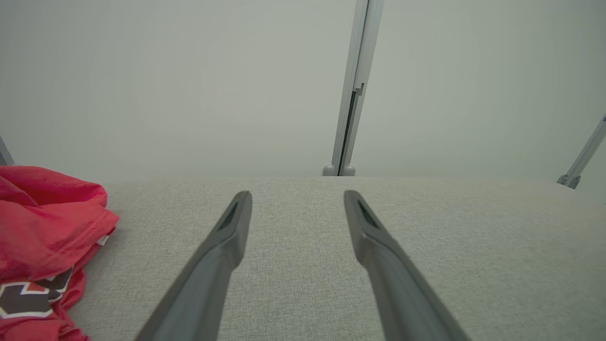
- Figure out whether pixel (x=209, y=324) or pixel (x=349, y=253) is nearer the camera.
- pixel (x=209, y=324)
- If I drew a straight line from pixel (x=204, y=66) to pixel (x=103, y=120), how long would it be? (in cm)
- 32.7 cm
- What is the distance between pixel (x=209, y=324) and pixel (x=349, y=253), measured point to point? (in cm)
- 22.4 cm
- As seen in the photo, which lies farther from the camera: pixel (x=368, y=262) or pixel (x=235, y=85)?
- pixel (x=235, y=85)
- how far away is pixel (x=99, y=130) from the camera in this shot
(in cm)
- 63.6 cm
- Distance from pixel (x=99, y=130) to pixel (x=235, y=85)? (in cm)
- 40.7 cm
